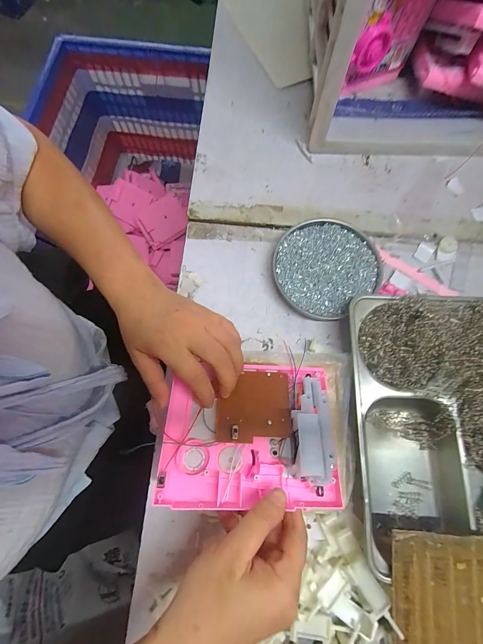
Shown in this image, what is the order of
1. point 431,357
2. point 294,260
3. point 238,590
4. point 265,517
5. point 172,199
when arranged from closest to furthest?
1. point 238,590
2. point 265,517
3. point 431,357
4. point 294,260
5. point 172,199

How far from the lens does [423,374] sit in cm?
29.2

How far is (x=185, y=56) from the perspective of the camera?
85.7cm

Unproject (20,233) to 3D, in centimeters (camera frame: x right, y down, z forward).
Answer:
(-23.2, -9.3, 30.4)

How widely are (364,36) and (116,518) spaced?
68.2 centimetres

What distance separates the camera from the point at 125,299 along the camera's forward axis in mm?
278

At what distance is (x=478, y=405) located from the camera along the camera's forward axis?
28.0cm

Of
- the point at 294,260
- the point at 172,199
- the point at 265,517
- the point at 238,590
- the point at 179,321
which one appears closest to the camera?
the point at 238,590

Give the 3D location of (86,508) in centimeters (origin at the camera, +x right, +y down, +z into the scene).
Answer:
(-18.9, 23.0, 34.4)

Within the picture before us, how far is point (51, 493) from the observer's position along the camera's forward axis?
0.23m

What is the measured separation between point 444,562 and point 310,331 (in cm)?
25.3

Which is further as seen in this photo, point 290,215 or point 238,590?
point 290,215

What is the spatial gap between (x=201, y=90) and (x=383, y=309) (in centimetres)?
101.0

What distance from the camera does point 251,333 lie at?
0.35 metres

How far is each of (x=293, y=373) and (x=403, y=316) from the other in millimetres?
143

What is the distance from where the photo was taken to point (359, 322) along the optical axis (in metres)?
0.31

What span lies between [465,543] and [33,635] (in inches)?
31.70

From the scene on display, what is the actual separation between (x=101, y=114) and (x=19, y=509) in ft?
4.35

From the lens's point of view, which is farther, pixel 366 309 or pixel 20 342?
pixel 366 309

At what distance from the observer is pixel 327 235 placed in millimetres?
365

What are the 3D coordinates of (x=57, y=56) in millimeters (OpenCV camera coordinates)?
(-580, -840, 922)

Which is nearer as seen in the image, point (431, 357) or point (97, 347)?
point (431, 357)

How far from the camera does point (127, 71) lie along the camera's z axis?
3.079 ft
